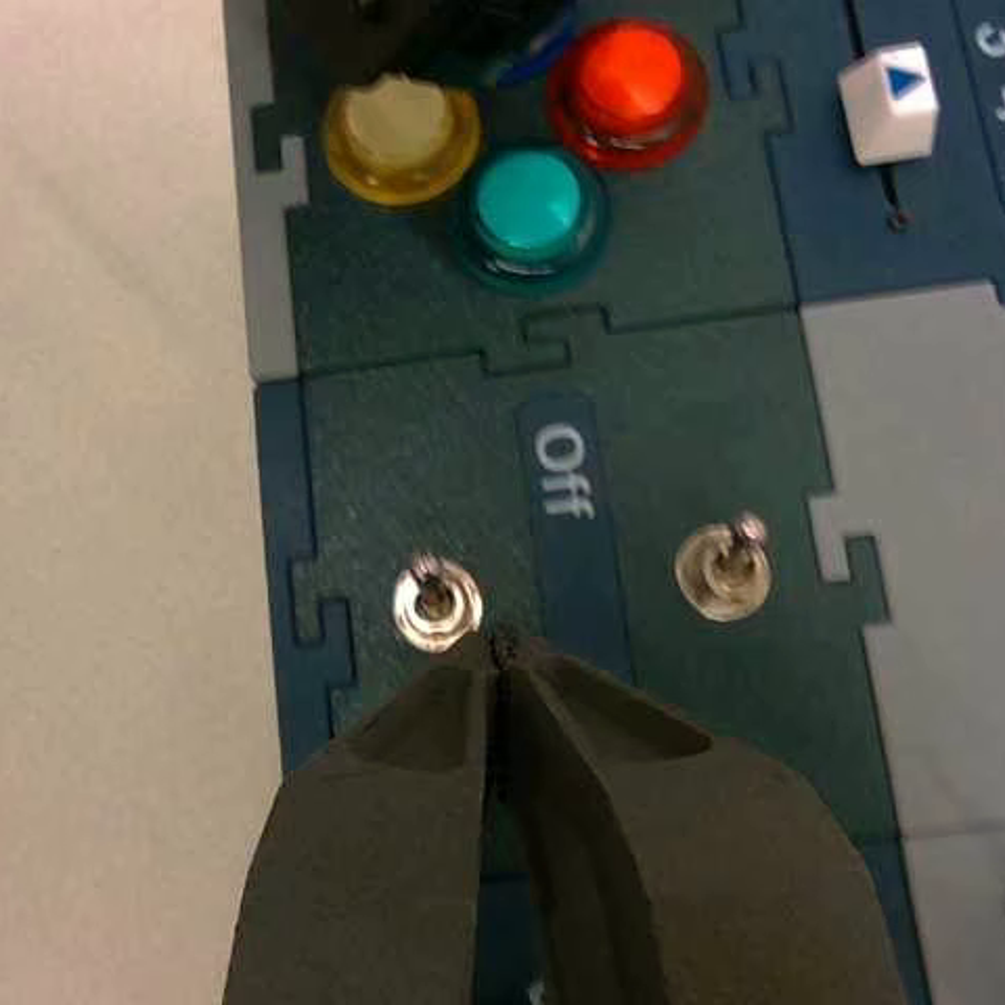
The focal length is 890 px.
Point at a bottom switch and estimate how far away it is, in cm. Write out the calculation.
Location: (434, 604)
Edge pixels: (392, 604), (484, 604)
Span in the image = 484 - 392 = 92 px
Physical span: about 1.8 cm
Depth = focal length * physical span / span in the image = 890 * 1.8 / 92 = 17.4 cm
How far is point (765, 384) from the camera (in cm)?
17.3
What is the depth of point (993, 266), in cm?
17.2
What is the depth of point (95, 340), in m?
0.284
